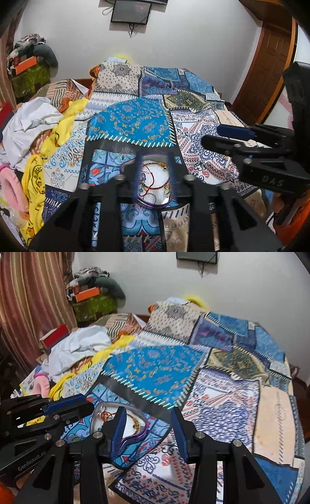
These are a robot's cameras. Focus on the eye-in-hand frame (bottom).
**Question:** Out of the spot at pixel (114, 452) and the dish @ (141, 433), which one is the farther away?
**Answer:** The dish @ (141, 433)

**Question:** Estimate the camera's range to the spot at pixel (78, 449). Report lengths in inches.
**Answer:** 2.5 in

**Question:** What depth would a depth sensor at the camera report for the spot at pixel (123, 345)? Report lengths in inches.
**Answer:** 20.8 in

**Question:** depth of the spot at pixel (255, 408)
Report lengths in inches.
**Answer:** 7.8 in

